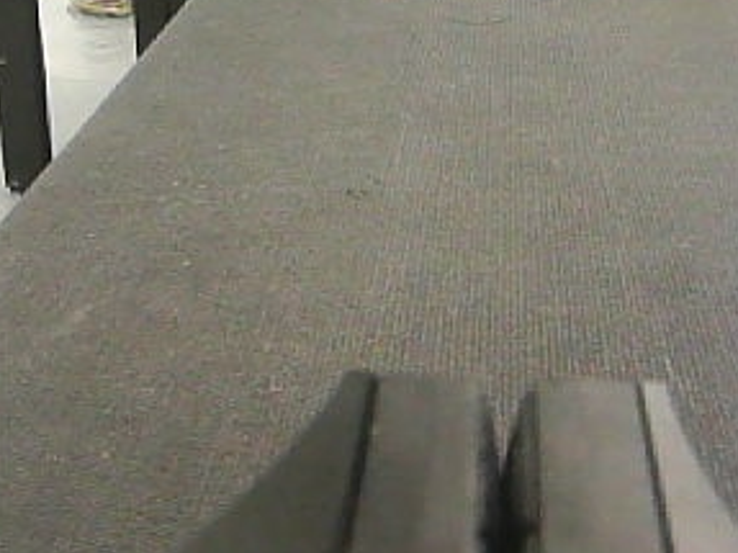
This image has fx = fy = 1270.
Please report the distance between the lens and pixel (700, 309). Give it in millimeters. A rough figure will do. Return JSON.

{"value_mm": 426}

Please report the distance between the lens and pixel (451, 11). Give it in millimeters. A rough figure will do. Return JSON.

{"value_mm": 728}

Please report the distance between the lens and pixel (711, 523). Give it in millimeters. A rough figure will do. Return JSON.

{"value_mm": 91}

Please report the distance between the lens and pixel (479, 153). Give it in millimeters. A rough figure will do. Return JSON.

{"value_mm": 545}

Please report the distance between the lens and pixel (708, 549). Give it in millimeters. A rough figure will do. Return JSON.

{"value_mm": 88}

